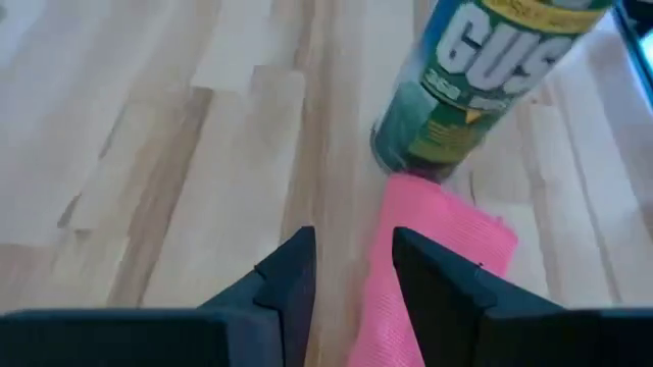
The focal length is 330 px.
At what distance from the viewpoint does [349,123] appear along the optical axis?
262 mm

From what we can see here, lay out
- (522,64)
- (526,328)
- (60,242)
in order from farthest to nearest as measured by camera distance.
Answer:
(60,242) > (522,64) > (526,328)

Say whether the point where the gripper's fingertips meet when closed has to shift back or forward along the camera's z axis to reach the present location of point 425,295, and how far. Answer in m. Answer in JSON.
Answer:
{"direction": "back", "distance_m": 0.030}

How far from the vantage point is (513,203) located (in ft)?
0.809

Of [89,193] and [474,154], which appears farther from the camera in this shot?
[474,154]

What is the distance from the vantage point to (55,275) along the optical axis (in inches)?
7.48

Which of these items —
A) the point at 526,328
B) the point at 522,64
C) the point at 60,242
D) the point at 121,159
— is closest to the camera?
the point at 526,328

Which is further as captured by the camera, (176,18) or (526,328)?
(176,18)

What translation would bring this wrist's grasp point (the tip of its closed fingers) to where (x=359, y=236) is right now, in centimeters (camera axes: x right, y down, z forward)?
(1.0, 1.4, 11.1)

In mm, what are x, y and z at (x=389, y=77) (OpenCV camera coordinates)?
(53, -95, 288)

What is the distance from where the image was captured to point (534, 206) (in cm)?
24.7

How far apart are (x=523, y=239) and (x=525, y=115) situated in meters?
0.117

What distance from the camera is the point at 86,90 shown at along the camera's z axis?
246 mm

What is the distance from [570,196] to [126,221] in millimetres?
321

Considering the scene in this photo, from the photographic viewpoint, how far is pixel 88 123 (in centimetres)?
23.5

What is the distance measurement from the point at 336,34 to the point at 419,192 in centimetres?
18.2

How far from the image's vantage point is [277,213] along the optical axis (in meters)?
0.221

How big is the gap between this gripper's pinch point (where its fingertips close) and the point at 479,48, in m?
0.103

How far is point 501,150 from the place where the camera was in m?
0.267

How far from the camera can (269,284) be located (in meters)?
0.065

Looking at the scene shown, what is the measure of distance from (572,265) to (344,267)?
163 millimetres

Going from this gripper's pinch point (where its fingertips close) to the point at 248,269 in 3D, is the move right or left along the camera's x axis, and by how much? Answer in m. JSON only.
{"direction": "left", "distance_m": 0.060}

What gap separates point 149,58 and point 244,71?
0.077 meters

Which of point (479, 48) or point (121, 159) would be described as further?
point (121, 159)

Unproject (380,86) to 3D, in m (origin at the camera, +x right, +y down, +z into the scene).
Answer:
(0.044, -0.086, 0.283)

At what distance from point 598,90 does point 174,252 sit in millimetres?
389

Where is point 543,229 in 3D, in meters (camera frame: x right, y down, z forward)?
(0.156, 0.032, 0.239)
